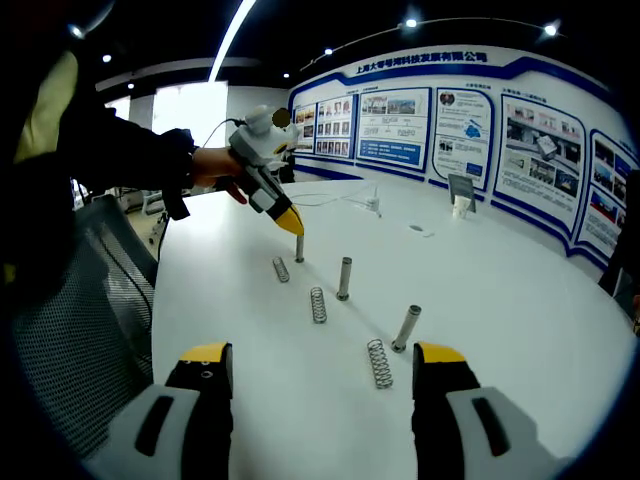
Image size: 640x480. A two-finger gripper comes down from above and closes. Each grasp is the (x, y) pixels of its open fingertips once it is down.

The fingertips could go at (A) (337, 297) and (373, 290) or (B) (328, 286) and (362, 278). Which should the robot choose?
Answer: B

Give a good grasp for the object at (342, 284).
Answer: [[328, 278], [360, 282]]

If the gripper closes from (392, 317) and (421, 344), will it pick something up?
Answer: Yes

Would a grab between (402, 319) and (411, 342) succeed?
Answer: Yes

